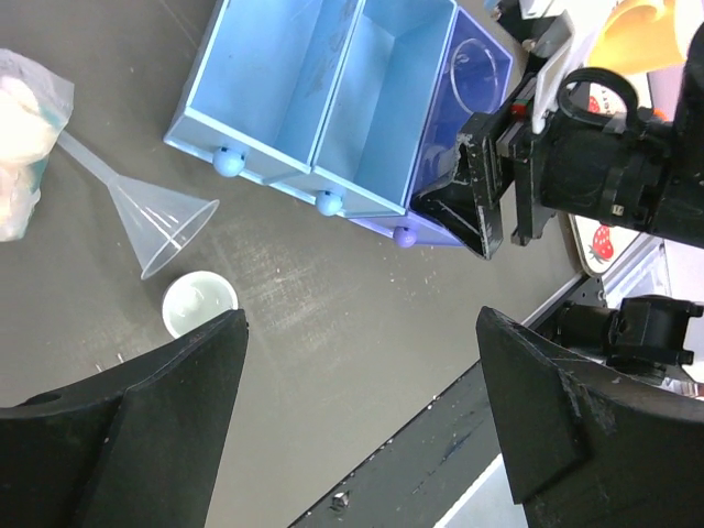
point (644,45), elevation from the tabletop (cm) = 7.3
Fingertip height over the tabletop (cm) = 18.2
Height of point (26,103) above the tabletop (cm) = 3.4
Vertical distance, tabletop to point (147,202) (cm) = 2.8
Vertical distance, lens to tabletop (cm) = 30.4
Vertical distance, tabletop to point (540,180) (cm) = 16.3
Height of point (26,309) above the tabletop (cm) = 0.0
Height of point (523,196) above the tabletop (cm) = 15.5
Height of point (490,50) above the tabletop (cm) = 6.8
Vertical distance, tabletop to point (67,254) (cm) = 0.0
